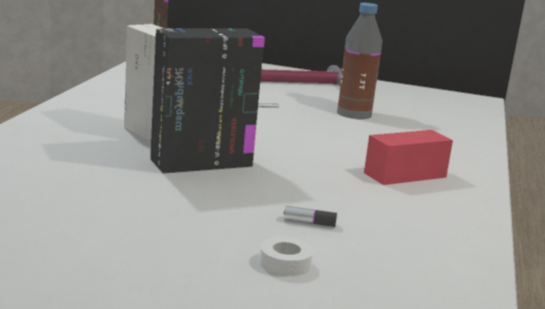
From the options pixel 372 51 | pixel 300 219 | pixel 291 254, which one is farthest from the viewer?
pixel 372 51

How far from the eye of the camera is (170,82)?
110.9 cm

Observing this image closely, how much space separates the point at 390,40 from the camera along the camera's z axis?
1.863m

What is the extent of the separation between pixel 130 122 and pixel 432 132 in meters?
0.466

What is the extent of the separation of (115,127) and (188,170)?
21.4cm

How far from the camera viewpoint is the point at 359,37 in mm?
1446

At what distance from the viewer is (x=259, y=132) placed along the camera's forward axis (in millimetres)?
1363

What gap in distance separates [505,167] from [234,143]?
1.438 ft

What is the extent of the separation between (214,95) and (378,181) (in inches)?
10.47

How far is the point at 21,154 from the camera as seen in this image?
3.843 ft

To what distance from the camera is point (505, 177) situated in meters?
1.270

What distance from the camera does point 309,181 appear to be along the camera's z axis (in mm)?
1175

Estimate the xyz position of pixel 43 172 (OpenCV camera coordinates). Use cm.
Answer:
(-30.7, 2.4, 111.4)

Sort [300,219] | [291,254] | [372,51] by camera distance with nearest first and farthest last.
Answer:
[291,254], [300,219], [372,51]

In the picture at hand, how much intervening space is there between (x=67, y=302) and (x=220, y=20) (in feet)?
4.027

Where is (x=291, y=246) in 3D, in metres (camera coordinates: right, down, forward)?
(0.022, 0.103, 0.936)

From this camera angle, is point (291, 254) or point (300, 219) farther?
point (300, 219)

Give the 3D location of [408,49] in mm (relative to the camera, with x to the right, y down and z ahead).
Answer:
(301, -233, 1859)

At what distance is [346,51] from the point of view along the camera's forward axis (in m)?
1.470

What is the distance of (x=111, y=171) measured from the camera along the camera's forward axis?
44.90 inches

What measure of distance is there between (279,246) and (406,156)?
1.081 feet

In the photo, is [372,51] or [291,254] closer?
[291,254]
